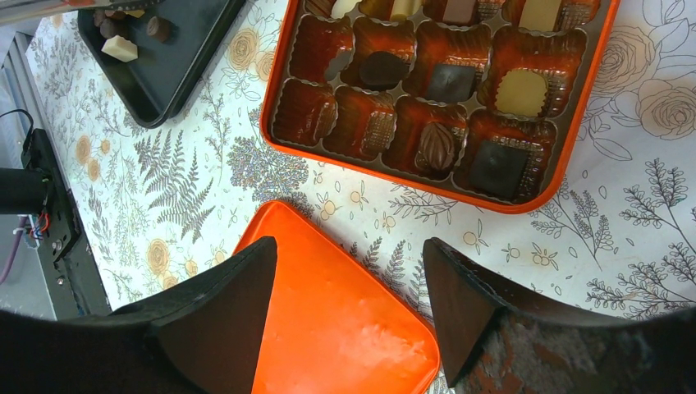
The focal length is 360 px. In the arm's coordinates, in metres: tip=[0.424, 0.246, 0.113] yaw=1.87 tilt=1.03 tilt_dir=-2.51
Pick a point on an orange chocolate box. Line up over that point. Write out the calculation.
Orange chocolate box: pixel (355, 164)
Spot straight below the gripper: (425, 236)
Offset right in the picture: about -0.024 m
Offset up in the picture: about 0.044 m
Picture right, in the arm's axes = (cos(yaw), sin(yaw)) = (cos(1.87), sin(1.87)) = (-0.295, 0.956)
Picture up, in the arm's axes = (-sin(yaw), cos(yaw)) = (-0.956, -0.295)
Move = offset right * picture right + offset up * picture up = -0.024 * (-0.295, 0.956) + 0.044 * (-0.956, -0.295) = (-0.035, -0.036) m
Goal = tip + move = (0.424, 0.246) + (-0.035, -0.036) = (0.389, 0.210) m
Distance to move = sqrt((-0.035)^2 + (-0.036)^2) = 0.050 m
Lined up before the move (within 0.02 m)? 0.050 >= 0.02, so no
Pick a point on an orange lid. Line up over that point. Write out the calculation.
Orange lid: pixel (328, 312)
Spot straight below the gripper: (425, 236)
Offset right in the picture: about -0.077 m
Offset up in the picture: about -0.059 m
Picture right, in the arm's axes = (cos(yaw), sin(yaw)) = (cos(1.87), sin(1.87)) = (-0.295, 0.956)
Picture up, in the arm's axes = (-sin(yaw), cos(yaw)) = (-0.956, -0.295)
Move = offset right * picture right + offset up * picture up = -0.077 * (-0.295, 0.956) + (-0.059) * (-0.956, -0.295) = (0.079, -0.056) m
Goal = tip + move = (0.424, 0.246) + (0.079, -0.056) = (0.503, 0.190) m
Distance to move = sqrt(0.079^2 + (-0.056)^2) = 0.097 m
Lined up before the move (within 0.02 m)? 0.097 >= 0.02, so no
